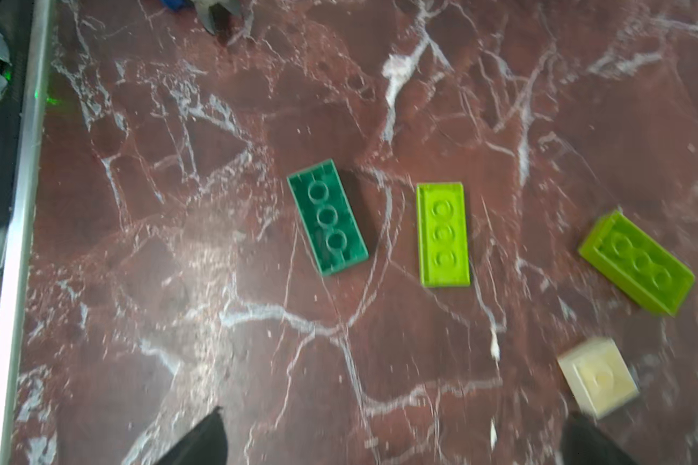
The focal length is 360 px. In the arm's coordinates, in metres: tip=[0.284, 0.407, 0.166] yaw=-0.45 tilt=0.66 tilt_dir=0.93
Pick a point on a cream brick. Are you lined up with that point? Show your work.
Cream brick: at (598, 376)
Going straight down, the gripper lands at: (361, 350)
Offset right in the picture ≈ 0.149 m
Offset up in the picture ≈ -0.012 m
Picture right, in the arm's axes = (cos(yaw), sin(yaw)) = (cos(-0.45), sin(-0.45)) = (0.900, -0.435)
Picture up, in the arm's axes = (-sin(yaw), cos(yaw)) = (0.435, 0.900)
Move = offset right * picture right + offset up * picture up = 0.149 * (0.900, -0.435) + (-0.012) * (0.435, 0.900) = (0.129, -0.076) m
New position = tip + move = (0.284, 0.407) + (0.129, -0.076) = (0.413, 0.331) m
Length of the move = sqrt(0.129^2 + (-0.076)^2) = 0.150 m
Lined up (within 0.02 m)? 0.150 >= 0.02, so no
